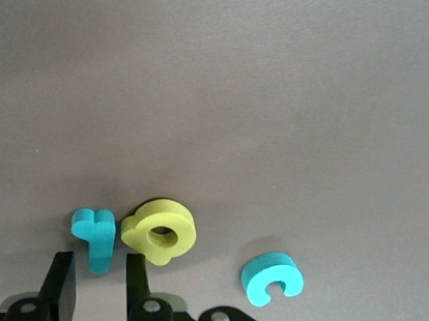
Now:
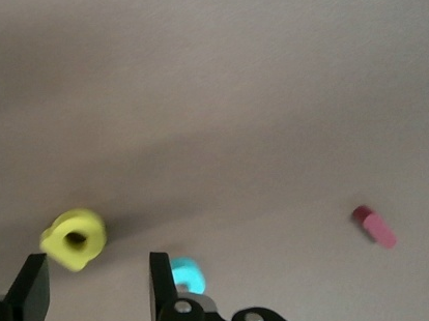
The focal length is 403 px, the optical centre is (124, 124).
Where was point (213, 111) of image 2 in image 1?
[344, 87]
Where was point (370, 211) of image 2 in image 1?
out of view
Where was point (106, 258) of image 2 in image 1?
[191, 253]
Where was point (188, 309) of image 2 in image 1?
on the gripper
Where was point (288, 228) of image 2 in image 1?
[404, 227]
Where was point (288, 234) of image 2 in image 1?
[402, 234]
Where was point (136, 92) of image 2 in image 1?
[254, 61]
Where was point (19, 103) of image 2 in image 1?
[109, 69]
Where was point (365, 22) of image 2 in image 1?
out of view
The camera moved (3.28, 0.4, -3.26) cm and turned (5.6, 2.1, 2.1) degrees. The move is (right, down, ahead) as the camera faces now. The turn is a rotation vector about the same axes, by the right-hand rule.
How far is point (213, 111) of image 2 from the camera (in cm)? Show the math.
Match in image 1: (344, 87)
Lens distortion: small
Without the rotation = (344, 87) rotated by (-5.6, -2.1, -2.1) degrees = (323, 119)
Parallax in x = 323 − 213 = 110 px
Pixels from centre = 323 − 124 = 199 px
Depth = (focal length × move right − pixels from centre × move ahead) / parallax = (403 × 3.28 − 199 × (-3.26)) / 110 = (1321.84 − (-648.74)) / 110 = 1970.58 / 110 = 17.9 cm
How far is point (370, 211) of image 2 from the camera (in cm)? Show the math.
Match in image 1: out of view, so can't triangulate
Depth by eye ≈ 20.4 cm
